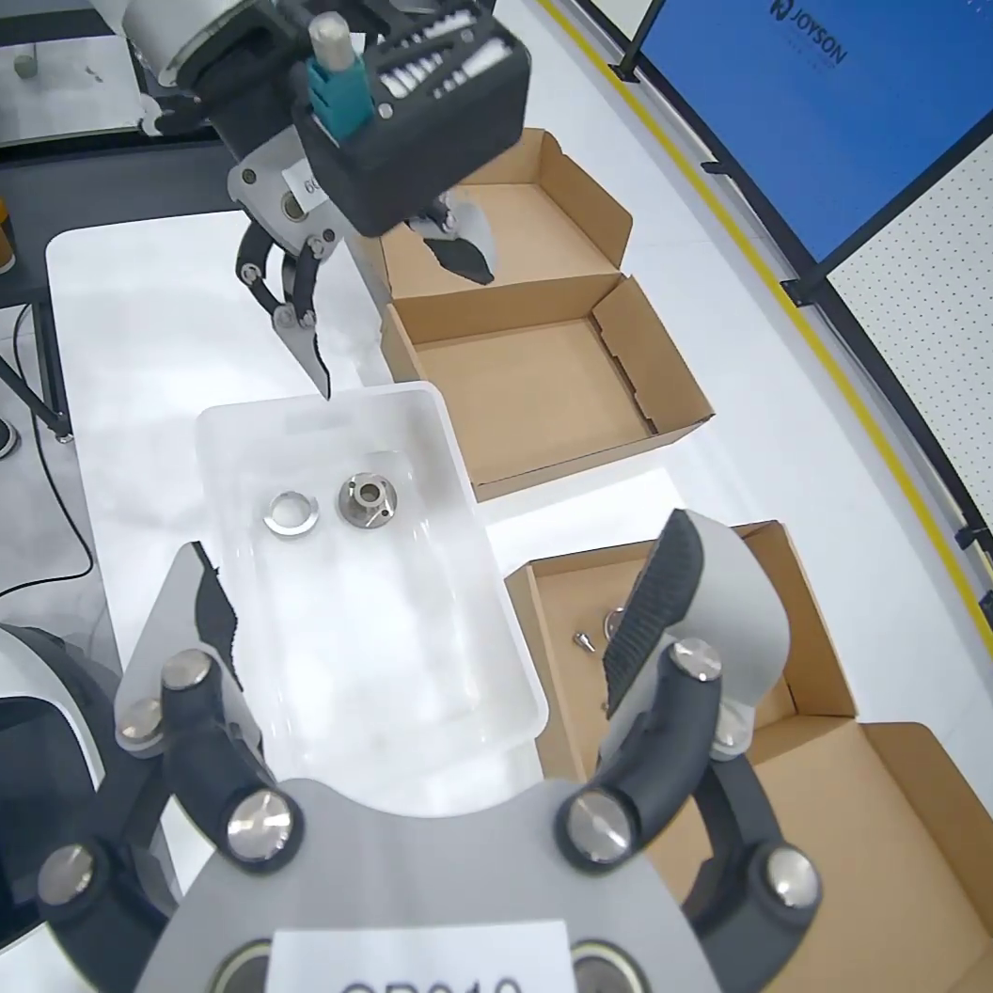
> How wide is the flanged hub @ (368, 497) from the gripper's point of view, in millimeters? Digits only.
54
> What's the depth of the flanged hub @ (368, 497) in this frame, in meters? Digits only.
0.431
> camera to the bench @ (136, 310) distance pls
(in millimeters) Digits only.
443
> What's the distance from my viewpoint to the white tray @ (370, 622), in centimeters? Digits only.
40.0
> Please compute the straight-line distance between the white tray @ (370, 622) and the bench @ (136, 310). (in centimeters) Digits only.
38.5
